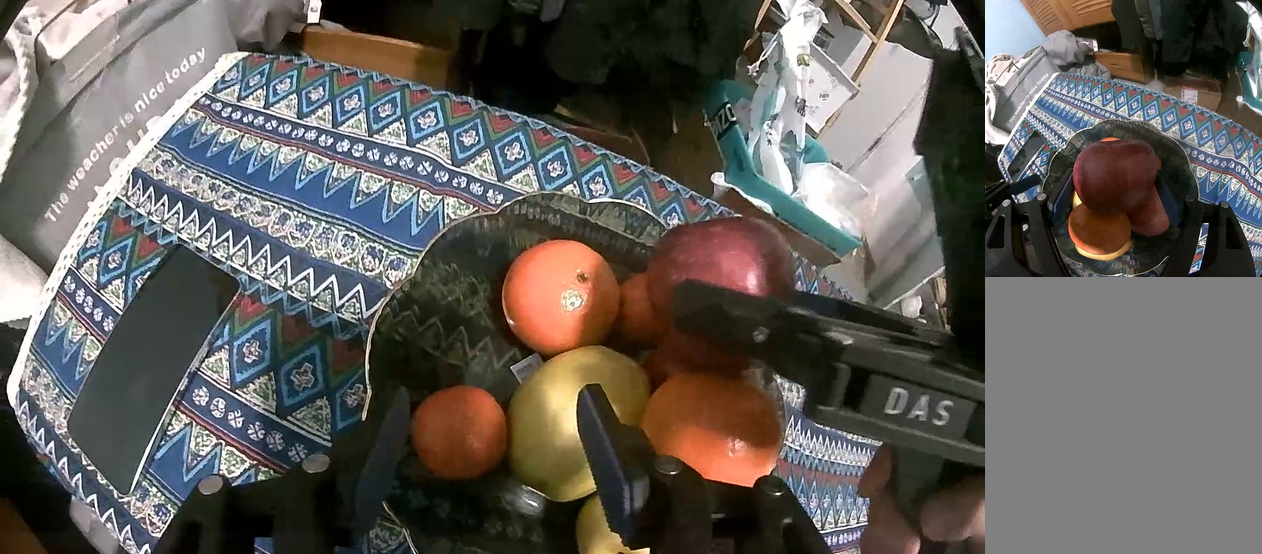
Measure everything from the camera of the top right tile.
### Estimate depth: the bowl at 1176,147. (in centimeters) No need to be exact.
Roughly 16 cm

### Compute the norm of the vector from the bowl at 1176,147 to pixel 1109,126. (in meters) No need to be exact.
Roughly 0.11 m

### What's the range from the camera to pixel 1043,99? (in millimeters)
Roughly 357 mm

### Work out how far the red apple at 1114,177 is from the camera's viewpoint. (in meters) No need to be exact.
Roughly 0.08 m

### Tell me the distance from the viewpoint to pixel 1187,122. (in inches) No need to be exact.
Roughly 8 in

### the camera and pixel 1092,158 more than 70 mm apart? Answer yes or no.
Yes

